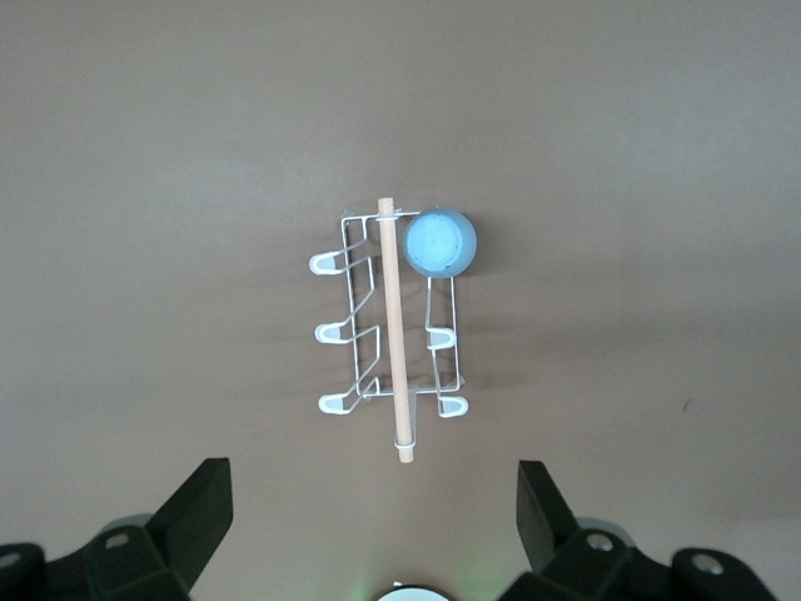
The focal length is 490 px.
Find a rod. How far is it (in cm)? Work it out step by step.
Location: (394, 332)
Edges: (385, 198), (405, 462)
Size in pixels = √((405 - 385)² + (462 - 198)²) = 265 px
Actual size ≈ 24.9 cm
Depth = focal length · actual size / size in pixels = 490 · 24.9 / 265 = 46.0 cm
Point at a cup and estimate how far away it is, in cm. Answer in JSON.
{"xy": [442, 242], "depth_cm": 44.3}
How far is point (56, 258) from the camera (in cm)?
62.5
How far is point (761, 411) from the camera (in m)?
0.627
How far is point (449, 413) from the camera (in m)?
0.475
